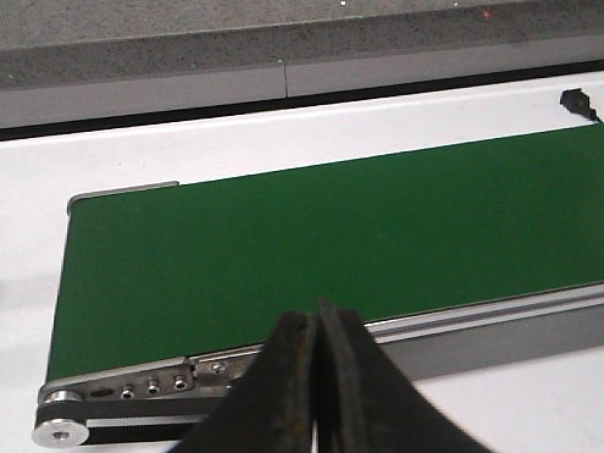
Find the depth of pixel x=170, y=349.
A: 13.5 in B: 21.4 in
A: 13.5 in
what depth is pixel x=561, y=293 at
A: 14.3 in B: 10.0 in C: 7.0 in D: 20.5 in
A: 14.3 in
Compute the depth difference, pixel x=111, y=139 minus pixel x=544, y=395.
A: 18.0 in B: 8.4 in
B: 8.4 in
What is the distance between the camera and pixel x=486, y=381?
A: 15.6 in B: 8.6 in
A: 15.6 in
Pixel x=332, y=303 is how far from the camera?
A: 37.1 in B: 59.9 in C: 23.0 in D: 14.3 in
D: 14.3 in
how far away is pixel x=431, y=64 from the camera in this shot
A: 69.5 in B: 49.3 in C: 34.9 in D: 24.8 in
D: 24.8 in
